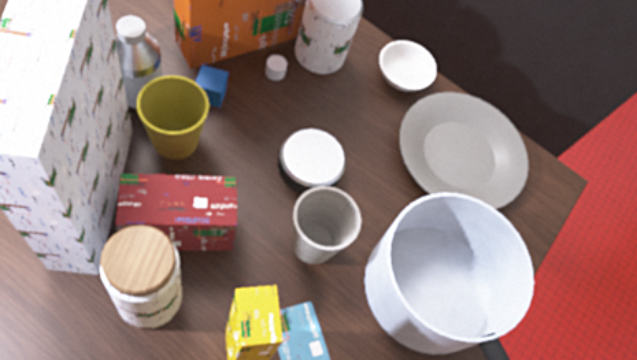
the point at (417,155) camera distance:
762 millimeters
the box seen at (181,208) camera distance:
584 millimeters
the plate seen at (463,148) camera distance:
791 millimeters
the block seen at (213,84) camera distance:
717 millimeters
